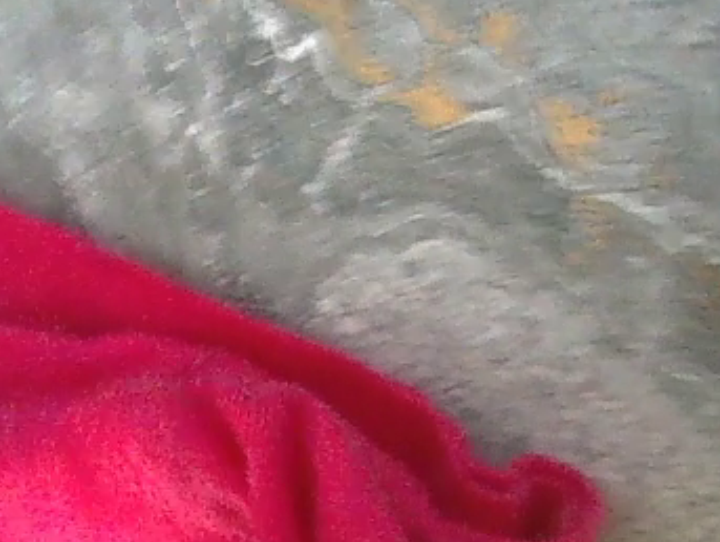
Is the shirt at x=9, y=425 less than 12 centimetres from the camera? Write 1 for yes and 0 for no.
1
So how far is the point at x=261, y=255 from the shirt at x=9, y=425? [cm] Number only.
3.5
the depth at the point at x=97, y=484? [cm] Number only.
9.2
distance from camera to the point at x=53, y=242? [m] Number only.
0.111
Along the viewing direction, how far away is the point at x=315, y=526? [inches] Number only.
3.1
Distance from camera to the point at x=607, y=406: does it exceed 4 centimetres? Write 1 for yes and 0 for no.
1
